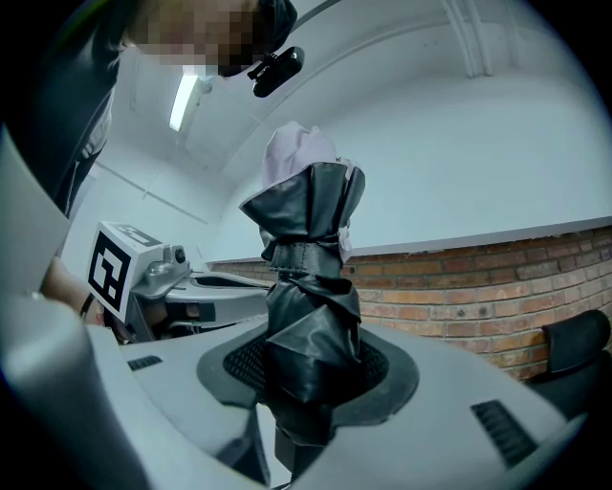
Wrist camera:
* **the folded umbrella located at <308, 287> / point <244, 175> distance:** 3.09 metres
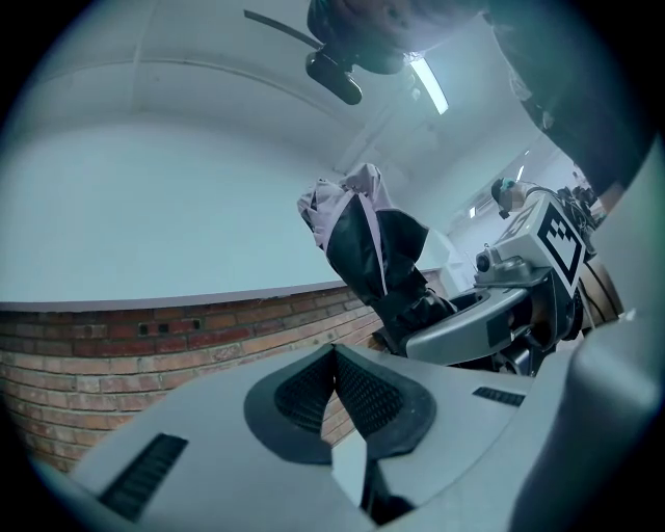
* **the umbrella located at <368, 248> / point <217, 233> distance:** 0.62 metres
